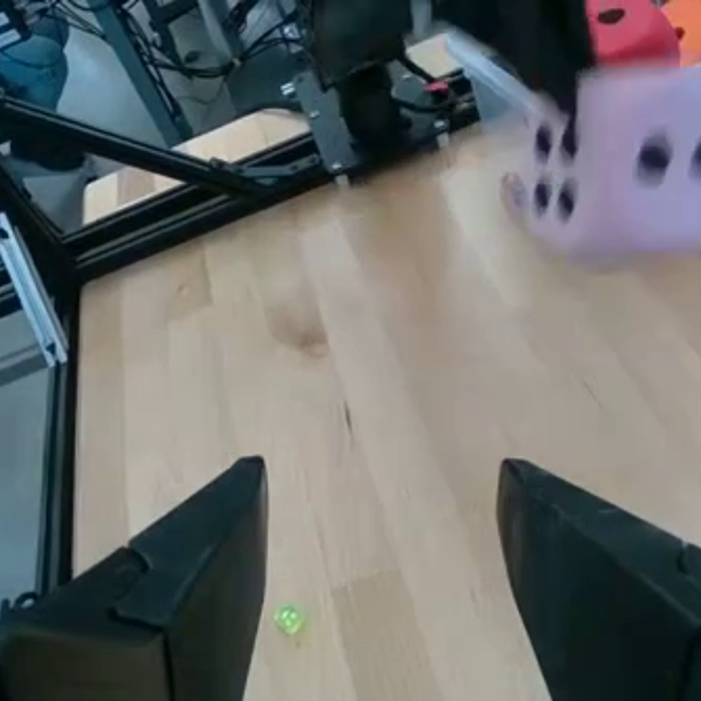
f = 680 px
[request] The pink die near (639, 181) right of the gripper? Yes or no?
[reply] Yes.
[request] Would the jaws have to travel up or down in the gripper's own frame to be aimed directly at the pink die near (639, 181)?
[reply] In the tool frame, the vertical direction toward the pink die near (639, 181) is up.
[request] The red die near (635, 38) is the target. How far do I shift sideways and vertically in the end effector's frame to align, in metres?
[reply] The alignment correction needed for the red die near (635, 38) in gripper coordinates is 0.176 m to the right and 0.101 m up.
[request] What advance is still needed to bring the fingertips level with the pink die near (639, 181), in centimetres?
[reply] The pink die near (639, 181): 24.1 cm.
